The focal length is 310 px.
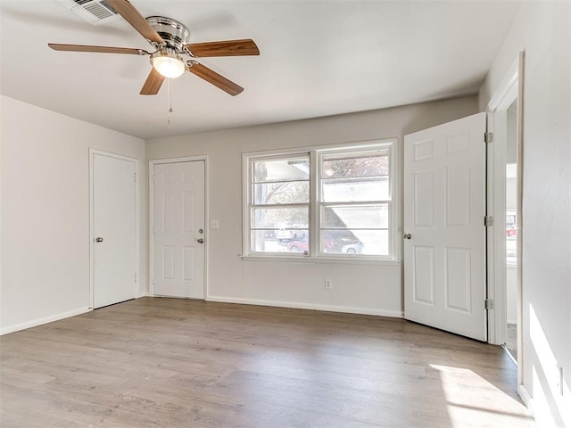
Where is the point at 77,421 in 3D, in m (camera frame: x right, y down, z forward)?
(-1.16, 1.15, 1.71)

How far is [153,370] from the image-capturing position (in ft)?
7.49

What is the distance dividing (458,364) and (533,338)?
0.78 metres

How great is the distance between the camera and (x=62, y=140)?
363 centimetres

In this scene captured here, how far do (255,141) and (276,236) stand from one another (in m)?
1.31

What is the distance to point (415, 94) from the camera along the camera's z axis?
311 cm

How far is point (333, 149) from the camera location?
148 inches

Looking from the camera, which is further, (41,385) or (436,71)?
(436,71)

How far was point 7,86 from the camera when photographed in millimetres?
2863

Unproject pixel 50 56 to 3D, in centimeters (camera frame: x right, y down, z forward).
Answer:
(-180, -120, 235)

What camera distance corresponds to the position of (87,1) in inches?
67.8

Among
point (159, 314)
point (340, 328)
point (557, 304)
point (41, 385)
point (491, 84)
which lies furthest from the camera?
point (159, 314)

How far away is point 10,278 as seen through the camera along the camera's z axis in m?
3.12

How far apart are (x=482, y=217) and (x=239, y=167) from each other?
2.88 meters

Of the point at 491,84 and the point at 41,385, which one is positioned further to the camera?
the point at 491,84

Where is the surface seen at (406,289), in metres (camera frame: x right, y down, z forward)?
(1.33, 0.83, 3.38)

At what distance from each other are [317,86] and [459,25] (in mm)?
1235

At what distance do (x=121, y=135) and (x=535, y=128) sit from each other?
4.64m

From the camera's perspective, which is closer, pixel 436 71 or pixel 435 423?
pixel 435 423

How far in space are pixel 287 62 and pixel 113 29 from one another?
4.03ft

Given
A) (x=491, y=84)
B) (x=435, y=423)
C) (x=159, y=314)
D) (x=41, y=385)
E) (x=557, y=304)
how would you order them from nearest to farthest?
1. (x=557, y=304)
2. (x=435, y=423)
3. (x=41, y=385)
4. (x=491, y=84)
5. (x=159, y=314)

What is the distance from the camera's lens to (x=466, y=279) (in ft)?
9.29

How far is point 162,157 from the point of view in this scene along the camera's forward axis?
15.3 ft
